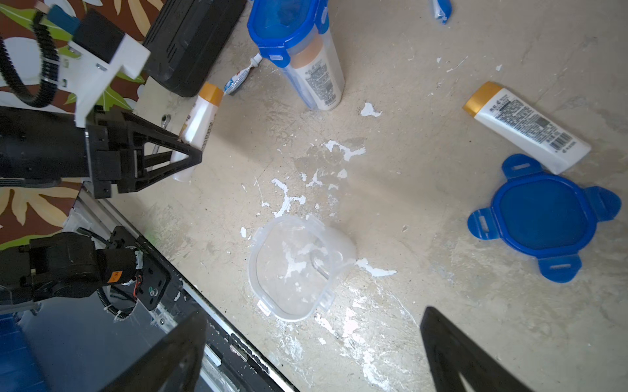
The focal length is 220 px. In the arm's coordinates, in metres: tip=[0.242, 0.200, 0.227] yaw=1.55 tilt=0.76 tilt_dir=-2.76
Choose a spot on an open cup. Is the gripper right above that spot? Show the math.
Open cup: pixel (293, 272)
Going straight down, the gripper lands at: (371, 273)
Gap right in the image ~ -0.115 m
Gap up in the image ~ -0.002 m
Image right, in the arm's axes = (cos(yaw), sin(yaw)) = (cos(1.55), sin(1.55)) = (0.021, 1.000)
Image up, in the arm's axes = (-sin(yaw), cos(yaw)) = (-1.000, 0.021)
Move = gap right * image right + gap up * image up = -0.115 * (0.021, 1.000) + (-0.002) * (-1.000, 0.021) = (0.000, -0.115) m
Target = tip + move = (0.242, 0.200) + (0.000, -0.115) = (0.242, 0.085) m
Length of the move = sqrt(0.000**2 + (-0.115)**2) = 0.115 m
Lined up (within 0.02 m)? 0.115 >= 0.02, so no
